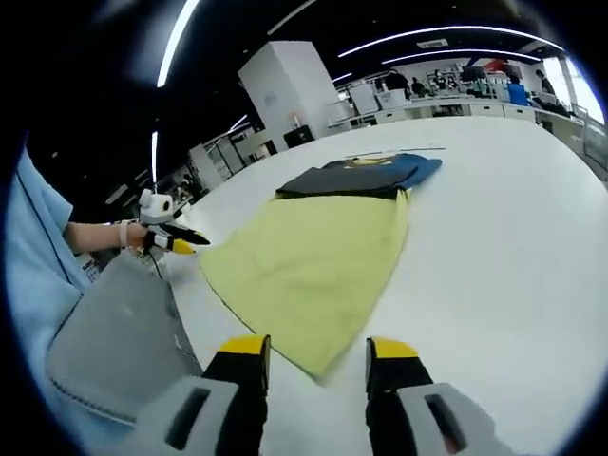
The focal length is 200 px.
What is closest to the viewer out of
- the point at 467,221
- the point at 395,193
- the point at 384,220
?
the point at 467,221

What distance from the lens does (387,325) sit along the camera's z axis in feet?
0.421

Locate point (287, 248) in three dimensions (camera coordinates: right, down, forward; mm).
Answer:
(-35, 7, 263)

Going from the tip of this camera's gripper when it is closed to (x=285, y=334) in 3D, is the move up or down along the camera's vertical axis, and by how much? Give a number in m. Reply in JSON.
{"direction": "down", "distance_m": 0.022}

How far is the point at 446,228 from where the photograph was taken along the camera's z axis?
174mm

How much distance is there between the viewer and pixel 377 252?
7.44 inches

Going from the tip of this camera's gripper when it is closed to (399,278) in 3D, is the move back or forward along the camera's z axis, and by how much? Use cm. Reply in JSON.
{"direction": "forward", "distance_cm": 2.9}

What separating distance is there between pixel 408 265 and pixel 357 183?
204 millimetres

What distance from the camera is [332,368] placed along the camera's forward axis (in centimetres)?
11.7

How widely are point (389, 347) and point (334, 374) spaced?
0.050 metres

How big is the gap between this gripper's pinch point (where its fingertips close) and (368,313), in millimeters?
33

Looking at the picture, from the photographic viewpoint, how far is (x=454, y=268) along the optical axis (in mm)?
137

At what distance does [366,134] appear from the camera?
2.535ft

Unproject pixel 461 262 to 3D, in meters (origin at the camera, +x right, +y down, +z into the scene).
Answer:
(0.125, 0.016, 0.137)

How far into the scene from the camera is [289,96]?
232.7cm

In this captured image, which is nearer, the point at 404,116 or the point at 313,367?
the point at 313,367

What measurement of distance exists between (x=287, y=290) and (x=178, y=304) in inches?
8.67

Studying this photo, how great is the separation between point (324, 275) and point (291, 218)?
166 millimetres

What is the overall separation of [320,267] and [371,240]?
61mm

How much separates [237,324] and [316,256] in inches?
4.53

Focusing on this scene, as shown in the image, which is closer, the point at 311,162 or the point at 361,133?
the point at 311,162

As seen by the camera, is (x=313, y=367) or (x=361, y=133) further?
(x=361, y=133)

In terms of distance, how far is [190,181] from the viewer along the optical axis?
4.850 metres

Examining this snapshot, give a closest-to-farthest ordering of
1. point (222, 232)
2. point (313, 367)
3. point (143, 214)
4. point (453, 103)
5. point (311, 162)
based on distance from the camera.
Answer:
1. point (313, 367)
2. point (143, 214)
3. point (222, 232)
4. point (311, 162)
5. point (453, 103)

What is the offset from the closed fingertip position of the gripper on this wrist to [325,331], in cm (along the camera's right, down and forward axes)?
(-0.3, 1.2, 1.6)

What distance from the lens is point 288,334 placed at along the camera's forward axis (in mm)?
154

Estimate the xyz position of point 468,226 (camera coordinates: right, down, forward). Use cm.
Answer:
(15.9, -1.7, 16.1)
